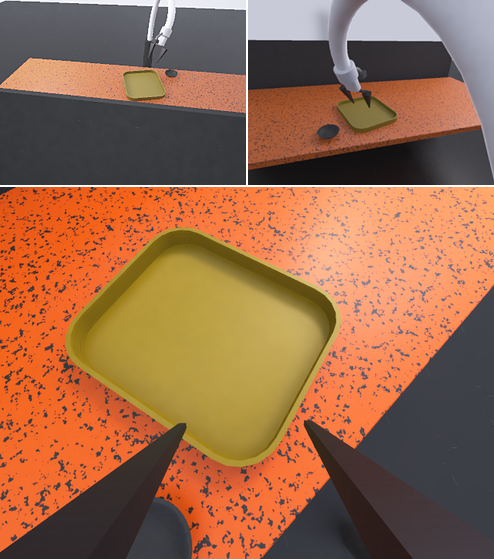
<question>Please tell me the depth of the bowl at (162, 534) as seen from the camera.</question>
<answer>19.8 centimeters.</answer>
<question>State how much farther from the camera the spot at pixel (219, 201) is than the tray at (208, 342).</question>
<answer>8.2 centimeters.</answer>
<question>In this picture, how far from the camera is the spot at pixel (287, 459)?</question>
<answer>22.2 centimeters.</answer>
<question>If I'm looking through this camera, how far away is the spot at pixel (127, 343)?</question>
<answer>26.2 centimeters.</answer>
<question>Does the spot at pixel (433, 293) sit beyond the 17 centimeters mark from the camera?</question>
<answer>Yep.</answer>
<question>Report the depth value at the spot at pixel (335, 314).</question>
<answer>24.8 centimeters.</answer>
<question>Can you tell how far the spot at pixel (201, 431) is from the camera?</question>
<answer>22.8 centimeters.</answer>
